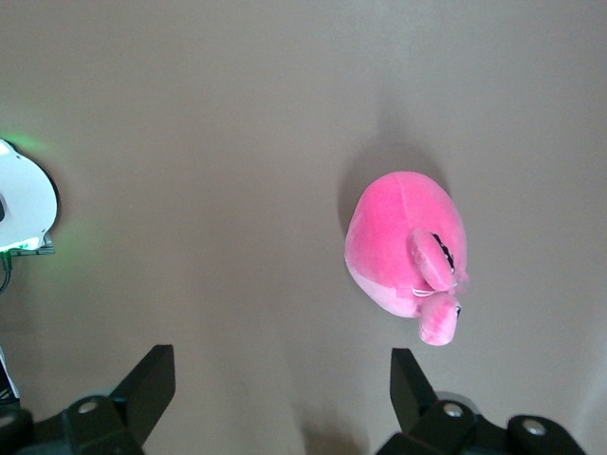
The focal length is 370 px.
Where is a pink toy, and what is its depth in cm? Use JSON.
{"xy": [405, 239], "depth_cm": 39.5}
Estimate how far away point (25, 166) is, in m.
0.59
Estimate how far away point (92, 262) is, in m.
0.63
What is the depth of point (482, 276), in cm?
52.5
